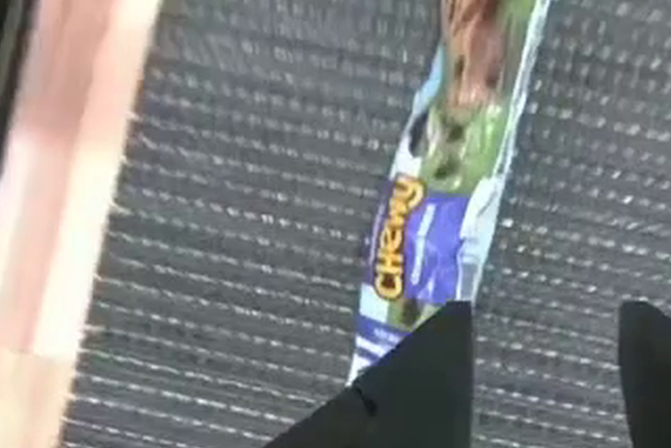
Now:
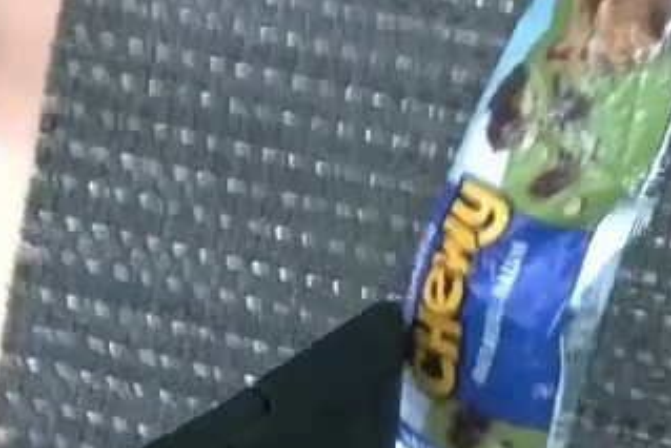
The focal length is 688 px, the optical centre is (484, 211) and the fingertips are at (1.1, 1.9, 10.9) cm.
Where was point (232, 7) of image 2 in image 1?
[253, 59]
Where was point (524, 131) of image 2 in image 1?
[429, 146]
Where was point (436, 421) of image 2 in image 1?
[393, 311]
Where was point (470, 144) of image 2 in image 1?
[400, 153]
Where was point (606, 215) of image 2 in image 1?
[477, 186]
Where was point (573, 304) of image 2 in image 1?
[461, 236]
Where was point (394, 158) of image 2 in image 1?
[353, 150]
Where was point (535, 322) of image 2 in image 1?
[443, 250]
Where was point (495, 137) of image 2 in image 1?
[413, 149]
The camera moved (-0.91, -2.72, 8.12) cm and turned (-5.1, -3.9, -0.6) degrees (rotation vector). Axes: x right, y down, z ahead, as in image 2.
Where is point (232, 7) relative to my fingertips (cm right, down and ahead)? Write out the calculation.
Same point in image 1: (253, 59)
Lens distortion: small
Without the rotation = (253, 59) rotated by (5.1, 3.9, 0.6) degrees = (301, -5)
Disparity in x = 301 - 232 = 69 px
Pixels from centre = 301 - 484 = -183 px
Depth = (focal length × move right - pixels from centre × move ahead) / disparity = (688 × (-0.91) - (-183) × 8.12) / 69 = (-626.08 - (-1485.96)) / 69 = 859.88 / 69 = 12.5 cm
Right of the camera = (x - centre x) × depth / focal length = (232 - 484) × 12.5 / 688 = -4.6 cm
Down from the camera = (y - centre y) × depth / focal length = (7 - 211) × 12.5 / 688 = -3.7 cm
Offset = (right, down, depth) - fingertips = (-4.6, -3.7, 12.5) - (1.1, 1.9, 10.9) = (-5.7, -5.6, 1.6) cm
Between the fingers? no
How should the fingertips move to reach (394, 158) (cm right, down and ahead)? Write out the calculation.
Same point in image 1: (353, 150)
Lens distortion: small
Without the rotation = (353, 150) rotated by (5.1, 3.9, 0.6) degrees = (401, 87)
Disparity in y = 87 - 158 = -71 px
Pixels from centre = 87 - 211 = -124 px
Depth = (focal length × move down - pixels from centre × move ahead) / disparity = (688 × (-2.72) - (-124) × 8.12) / (-71) = (-1871.36 - (-1006.88)) / (-71) = -864.48 / (-71) = 12.2 cm
Right of the camera = (x - centre x) × depth / focal length = (394 - 484) × 12.2 / 688 = -1.6 cm
Down from the camera = (y - centre y) × depth / focal length = (158 - 211) × 12.2 / 688 = -0.9 cm
Offset = (right, down, depth) - fingertips = (-1.6, -0.9, 12.2) - (1.1, 1.9, 10.9) = (-2.7, -2.8, 1.3) cm
Between the fingers? no
